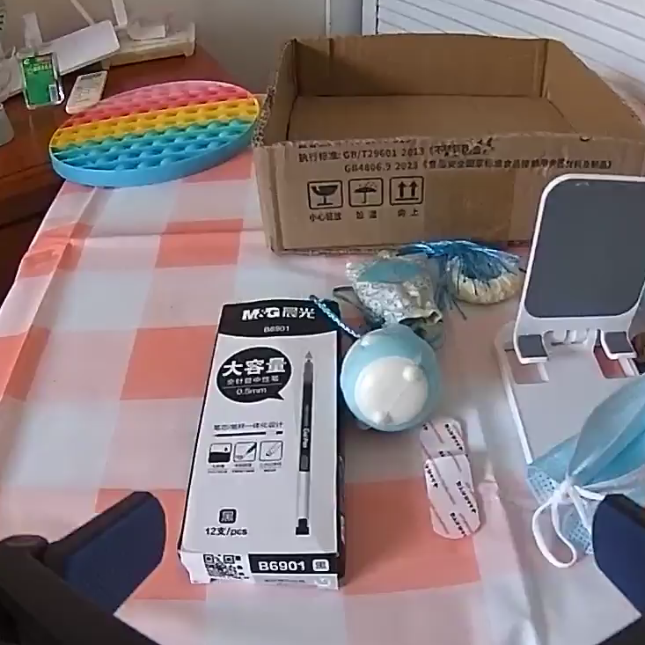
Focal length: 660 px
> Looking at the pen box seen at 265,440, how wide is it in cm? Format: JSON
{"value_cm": 6.5}
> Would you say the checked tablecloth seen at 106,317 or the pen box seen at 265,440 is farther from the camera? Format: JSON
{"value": "checked tablecloth"}
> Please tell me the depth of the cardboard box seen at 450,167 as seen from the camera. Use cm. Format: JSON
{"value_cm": 37.9}
